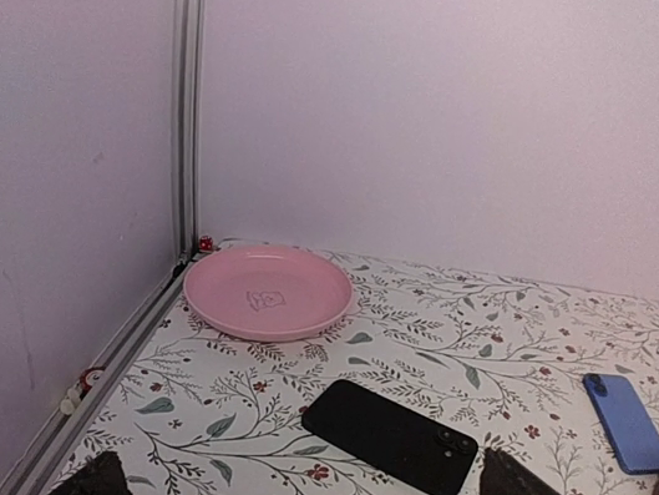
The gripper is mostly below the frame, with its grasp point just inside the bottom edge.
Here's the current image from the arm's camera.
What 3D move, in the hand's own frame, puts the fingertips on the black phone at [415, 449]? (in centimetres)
The hand-frame displacement from the fingertips to the black phone at [415, 449] is 9.2 centimetres to the right, 18.7 centimetres down and 16.3 centimetres forward.

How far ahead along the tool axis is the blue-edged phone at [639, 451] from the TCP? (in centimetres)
Looks like 13.1 centimetres.

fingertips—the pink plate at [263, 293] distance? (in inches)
The fingertips are 16.7 inches from the pink plate at [263, 293].

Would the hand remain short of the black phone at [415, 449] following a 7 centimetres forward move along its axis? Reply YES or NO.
YES

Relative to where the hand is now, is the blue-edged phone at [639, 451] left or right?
For the blue-edged phone at [639, 451], it's right.

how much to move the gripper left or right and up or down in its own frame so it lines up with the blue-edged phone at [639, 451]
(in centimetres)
The alignment correction needed for the blue-edged phone at [639, 451] in gripper coordinates is 33.2 centimetres to the right and 20.7 centimetres down.

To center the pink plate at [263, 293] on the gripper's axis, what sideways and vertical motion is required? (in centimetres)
The in-plane displacement from the gripper axis to the pink plate at [263, 293] amounts to 4.9 centimetres to the left and 16.5 centimetres down.

